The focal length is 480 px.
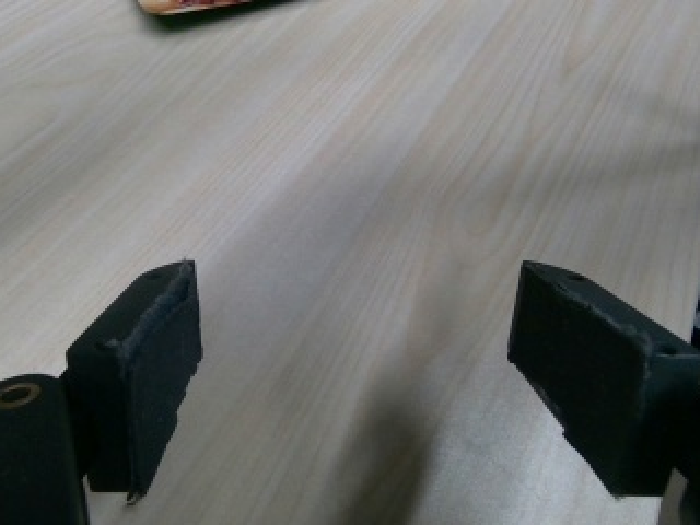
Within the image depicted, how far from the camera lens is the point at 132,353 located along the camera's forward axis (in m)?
0.065

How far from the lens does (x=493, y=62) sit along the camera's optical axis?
0.699 ft

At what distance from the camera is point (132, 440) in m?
0.067

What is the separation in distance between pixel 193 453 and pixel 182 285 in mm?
56

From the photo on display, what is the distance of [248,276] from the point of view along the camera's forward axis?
0.480 ft

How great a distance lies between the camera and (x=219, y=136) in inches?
6.92

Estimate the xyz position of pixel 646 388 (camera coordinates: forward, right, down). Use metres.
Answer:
(0.069, 0.041, 0.018)

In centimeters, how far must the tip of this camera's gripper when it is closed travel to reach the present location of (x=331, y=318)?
3.2

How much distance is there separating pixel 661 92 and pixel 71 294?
0.244 metres

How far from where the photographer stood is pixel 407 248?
0.518ft

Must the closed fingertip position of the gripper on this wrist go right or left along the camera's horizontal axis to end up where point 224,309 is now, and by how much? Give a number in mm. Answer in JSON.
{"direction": "left", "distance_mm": 40}

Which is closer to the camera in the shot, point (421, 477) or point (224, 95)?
point (421, 477)

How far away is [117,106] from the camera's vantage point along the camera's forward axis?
0.179 m

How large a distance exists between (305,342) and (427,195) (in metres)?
0.070

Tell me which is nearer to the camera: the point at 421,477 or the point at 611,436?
the point at 611,436

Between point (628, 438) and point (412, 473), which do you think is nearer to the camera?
point (628, 438)

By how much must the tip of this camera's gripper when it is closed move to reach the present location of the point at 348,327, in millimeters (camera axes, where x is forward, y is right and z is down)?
(28, -2, 13)

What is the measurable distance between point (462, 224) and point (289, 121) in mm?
77

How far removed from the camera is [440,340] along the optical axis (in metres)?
0.142

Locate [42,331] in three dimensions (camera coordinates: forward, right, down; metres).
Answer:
(0.130, -0.089, 0.020)

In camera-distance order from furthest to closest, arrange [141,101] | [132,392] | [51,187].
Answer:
1. [141,101]
2. [51,187]
3. [132,392]

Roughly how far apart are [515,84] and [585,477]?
154 millimetres

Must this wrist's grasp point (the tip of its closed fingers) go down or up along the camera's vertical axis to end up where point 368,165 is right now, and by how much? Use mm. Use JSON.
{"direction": "up", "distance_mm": 42}

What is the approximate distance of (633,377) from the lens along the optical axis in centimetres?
7.1

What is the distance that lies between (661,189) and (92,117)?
216 mm

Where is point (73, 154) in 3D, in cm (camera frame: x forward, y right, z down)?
(16.5, -10.1, -4.0)

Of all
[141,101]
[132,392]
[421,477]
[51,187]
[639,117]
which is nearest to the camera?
[132,392]
